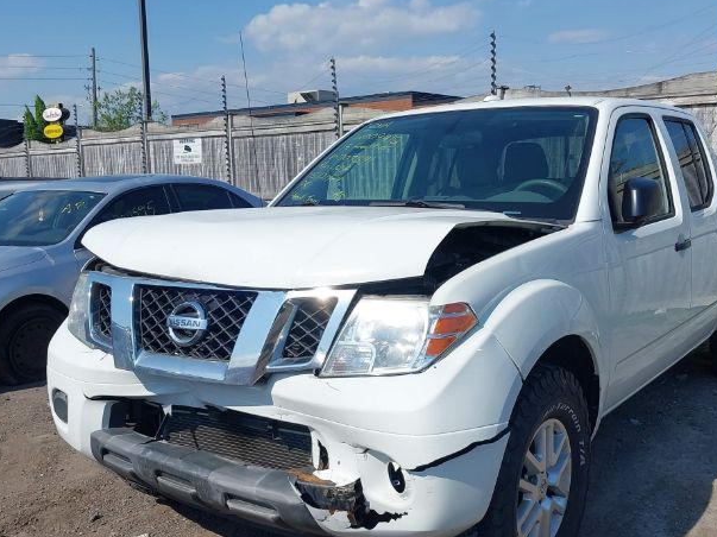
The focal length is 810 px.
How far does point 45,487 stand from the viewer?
422cm

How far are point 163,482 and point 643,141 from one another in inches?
119

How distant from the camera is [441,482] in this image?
2.44 m

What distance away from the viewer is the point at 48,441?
4881mm

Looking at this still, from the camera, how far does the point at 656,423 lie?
16.5 ft

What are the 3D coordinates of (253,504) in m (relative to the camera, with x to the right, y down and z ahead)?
(-0.34, 0.77, 2.63)

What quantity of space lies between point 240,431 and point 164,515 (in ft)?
4.25

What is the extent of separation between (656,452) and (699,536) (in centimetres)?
107

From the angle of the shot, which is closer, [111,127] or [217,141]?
[217,141]

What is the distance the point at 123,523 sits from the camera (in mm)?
3806

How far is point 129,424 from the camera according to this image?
10.4 ft

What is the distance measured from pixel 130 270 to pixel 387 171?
174 centimetres

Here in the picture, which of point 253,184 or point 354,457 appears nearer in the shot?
point 354,457

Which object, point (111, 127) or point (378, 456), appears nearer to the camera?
point (378, 456)

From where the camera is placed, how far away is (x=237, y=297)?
9.04 feet

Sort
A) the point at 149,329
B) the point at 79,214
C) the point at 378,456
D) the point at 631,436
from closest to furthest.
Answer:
the point at 378,456 < the point at 149,329 < the point at 631,436 < the point at 79,214

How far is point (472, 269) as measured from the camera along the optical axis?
2.73 meters

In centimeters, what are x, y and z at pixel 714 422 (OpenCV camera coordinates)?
(226, 98, 504)

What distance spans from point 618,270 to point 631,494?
3.97 feet

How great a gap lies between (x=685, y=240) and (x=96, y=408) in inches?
122

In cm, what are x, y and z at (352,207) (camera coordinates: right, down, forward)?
(-3, -30, 402)

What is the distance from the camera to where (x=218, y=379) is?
267 centimetres

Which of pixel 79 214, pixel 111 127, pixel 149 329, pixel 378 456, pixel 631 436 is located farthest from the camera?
pixel 111 127
